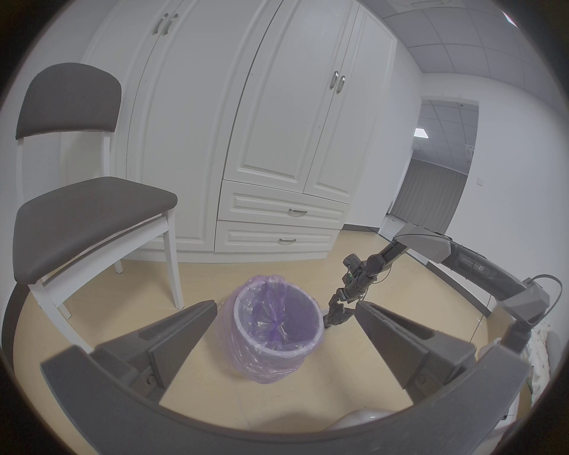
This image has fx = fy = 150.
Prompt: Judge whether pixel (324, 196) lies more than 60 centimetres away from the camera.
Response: yes

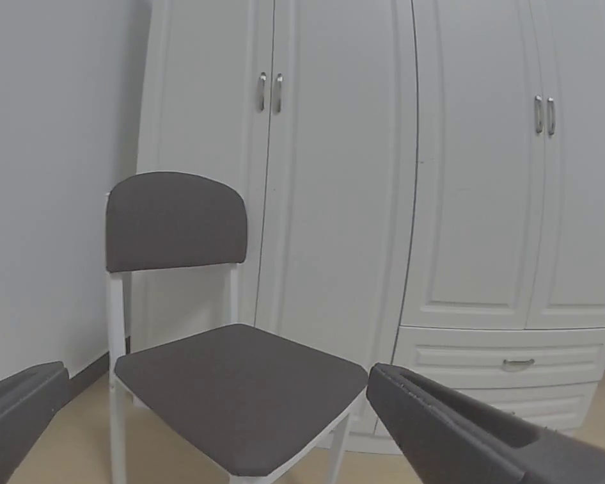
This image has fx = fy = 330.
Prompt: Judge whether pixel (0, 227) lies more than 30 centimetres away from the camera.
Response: yes

